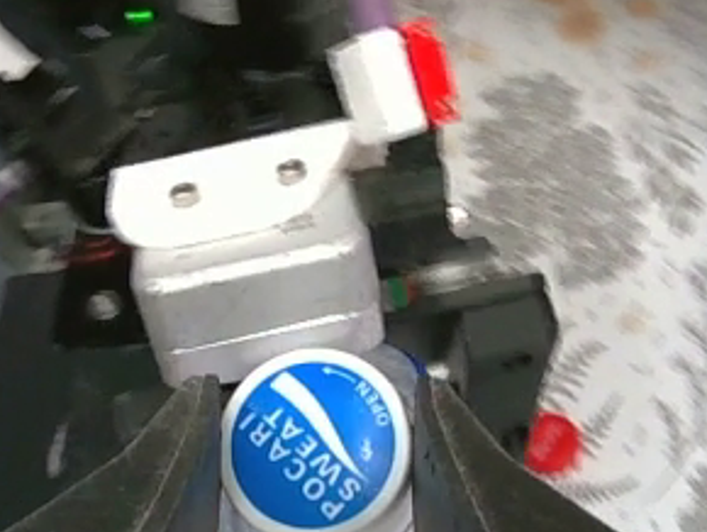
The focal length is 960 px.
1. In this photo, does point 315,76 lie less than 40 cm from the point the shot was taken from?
Yes
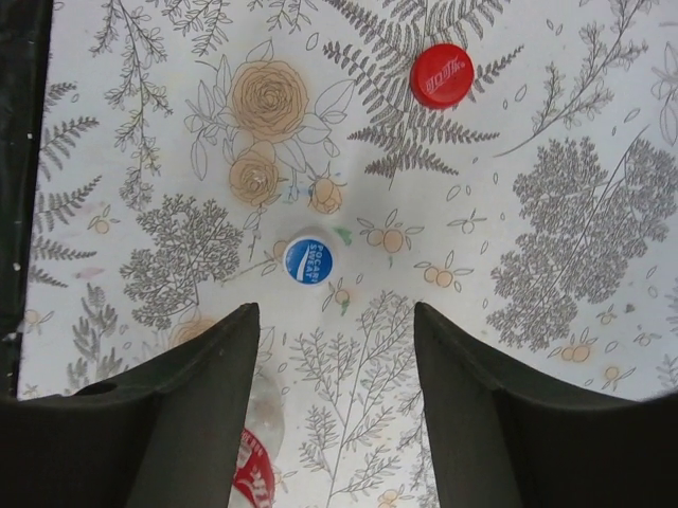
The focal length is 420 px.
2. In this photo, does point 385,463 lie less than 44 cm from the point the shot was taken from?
Yes
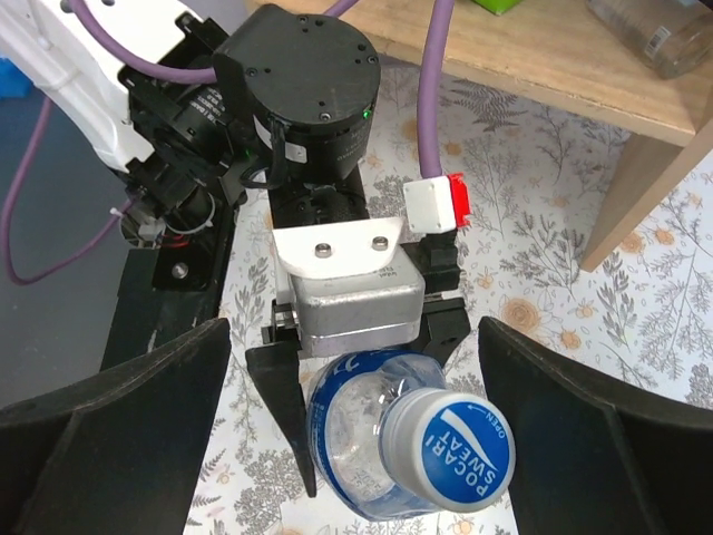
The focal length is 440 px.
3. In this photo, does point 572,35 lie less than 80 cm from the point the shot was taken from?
Yes
